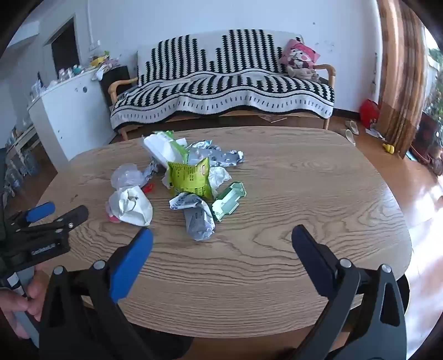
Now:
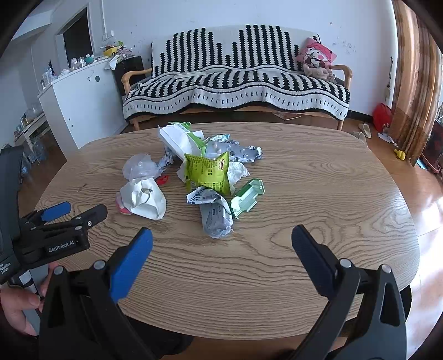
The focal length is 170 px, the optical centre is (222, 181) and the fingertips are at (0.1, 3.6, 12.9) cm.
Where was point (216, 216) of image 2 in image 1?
[198, 220]
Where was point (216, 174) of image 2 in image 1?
[197, 179]
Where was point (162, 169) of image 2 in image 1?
[148, 177]
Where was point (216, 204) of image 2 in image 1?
[198, 208]
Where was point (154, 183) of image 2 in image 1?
[140, 191]
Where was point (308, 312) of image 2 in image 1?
[295, 308]
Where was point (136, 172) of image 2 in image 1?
[123, 182]
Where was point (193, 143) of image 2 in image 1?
[175, 150]
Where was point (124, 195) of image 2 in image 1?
[112, 203]
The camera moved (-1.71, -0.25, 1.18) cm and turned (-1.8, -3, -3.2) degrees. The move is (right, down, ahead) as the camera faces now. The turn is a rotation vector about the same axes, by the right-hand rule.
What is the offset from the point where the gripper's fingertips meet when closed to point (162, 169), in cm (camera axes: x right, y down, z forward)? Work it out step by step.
Match in image 1: (148, 177)
Lens distortion: small
With the camera's turn undone = (148, 177) rotated by (1.8, 3, 3.2) degrees = (159, 168)
Shift in x = 159 - 162 = -3 px, too small to triangulate
Depth by eye ~ 35.4 cm
Right of the camera ~ -12.9 cm
Down from the camera ~ -2.6 cm
Offset = (right, down, depth) - fingertips = (-12.9, -2.6, 35.4) - (0.1, 3.6, 12.9) = (-13.0, -6.2, 22.5) cm
Between the fingers? no
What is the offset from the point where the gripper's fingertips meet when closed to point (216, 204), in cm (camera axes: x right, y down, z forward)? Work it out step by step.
Match in image 1: (198, 208)
Lens distortion: too large to triangulate
Depth by eye ~ 24.9 cm
Right of the camera = (x - centre x) * depth / focal length = (216 - 222) * 24.9 / 170 = -0.9 cm
Down from the camera = (y - centre y) * depth / focal length = (204 - 181) * 24.9 / 170 = 3.4 cm
Offset = (right, down, depth) - fingertips = (-0.9, 3.4, 24.9) - (0.1, 3.6, 12.9) = (-1.0, -0.2, 12.0) cm
Between the fingers? no
